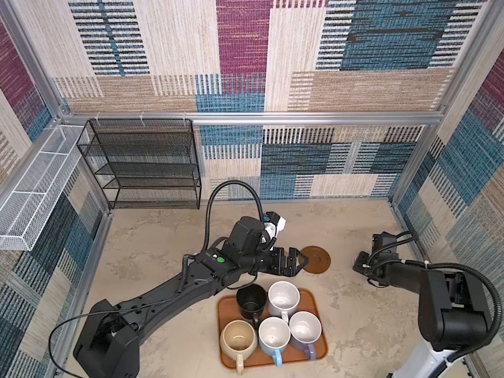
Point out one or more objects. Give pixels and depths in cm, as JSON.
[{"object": "beige ceramic mug", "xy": [239, 338], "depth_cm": 86.6}, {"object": "white speckled mug", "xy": [284, 296], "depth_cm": 92.8}, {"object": "black mug", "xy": [251, 298], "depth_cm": 89.6}, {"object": "brown plastic serving tray", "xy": [257, 329], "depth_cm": 78.9}, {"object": "black wire shelf rack", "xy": [138, 164], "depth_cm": 111.5}, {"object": "white mug blue handle", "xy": [274, 332], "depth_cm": 83.3}]
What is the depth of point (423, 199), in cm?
108.3
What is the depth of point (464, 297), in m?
0.55
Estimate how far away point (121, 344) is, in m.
0.43
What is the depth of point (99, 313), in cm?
45.6
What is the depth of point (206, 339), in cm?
88.5
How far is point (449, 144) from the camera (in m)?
0.94
